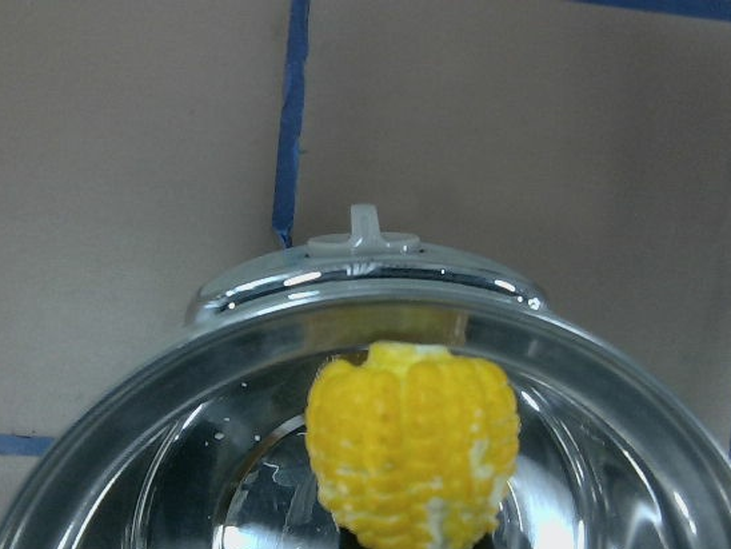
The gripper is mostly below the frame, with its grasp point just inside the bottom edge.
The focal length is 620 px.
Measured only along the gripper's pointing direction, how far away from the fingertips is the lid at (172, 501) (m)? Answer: Looks like 0.085 metres.
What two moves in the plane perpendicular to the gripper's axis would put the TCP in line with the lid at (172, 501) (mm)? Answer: Go 89 millimetres left and 24 millimetres down.
